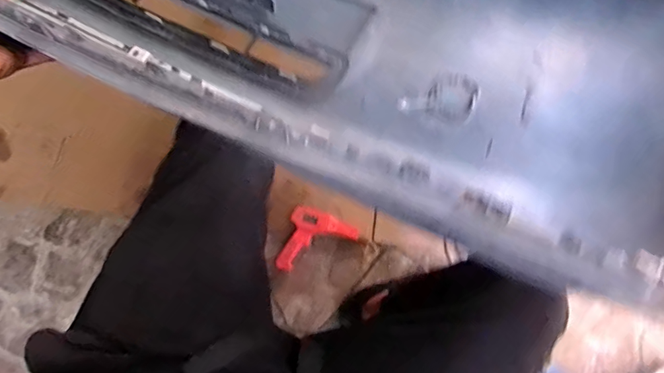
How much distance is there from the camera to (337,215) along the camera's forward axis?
103.8 cm

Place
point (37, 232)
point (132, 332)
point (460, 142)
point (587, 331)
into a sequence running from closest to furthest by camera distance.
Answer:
point (132, 332) < point (460, 142) < point (587, 331) < point (37, 232)

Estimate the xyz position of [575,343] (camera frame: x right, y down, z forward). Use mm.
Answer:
(573, 368, 956)

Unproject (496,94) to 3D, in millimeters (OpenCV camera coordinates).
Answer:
(232, -130, 559)

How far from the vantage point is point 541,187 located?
507mm

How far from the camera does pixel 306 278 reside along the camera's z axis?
3.305 ft

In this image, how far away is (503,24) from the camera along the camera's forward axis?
2.057 ft

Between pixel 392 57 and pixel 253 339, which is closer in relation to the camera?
pixel 253 339

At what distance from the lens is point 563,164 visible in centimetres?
50.8

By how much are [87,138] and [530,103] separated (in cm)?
108.9

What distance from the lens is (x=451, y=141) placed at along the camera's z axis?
557 millimetres

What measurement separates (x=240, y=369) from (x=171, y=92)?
0.295 metres

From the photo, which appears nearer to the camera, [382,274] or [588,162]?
[588,162]

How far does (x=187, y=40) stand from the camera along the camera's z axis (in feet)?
2.147

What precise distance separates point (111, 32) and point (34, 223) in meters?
0.655

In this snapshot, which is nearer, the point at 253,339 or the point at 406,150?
the point at 253,339

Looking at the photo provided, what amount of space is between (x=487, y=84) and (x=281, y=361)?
1.473 feet

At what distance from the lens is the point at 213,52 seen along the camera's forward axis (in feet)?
2.105

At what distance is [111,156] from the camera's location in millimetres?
1149

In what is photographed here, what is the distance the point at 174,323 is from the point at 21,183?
2.819 ft

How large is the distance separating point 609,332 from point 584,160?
25.59 inches

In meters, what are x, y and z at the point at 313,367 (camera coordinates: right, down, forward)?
(-0.020, 0.214, 0.517)

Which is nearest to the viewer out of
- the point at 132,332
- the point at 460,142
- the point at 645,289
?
the point at 645,289
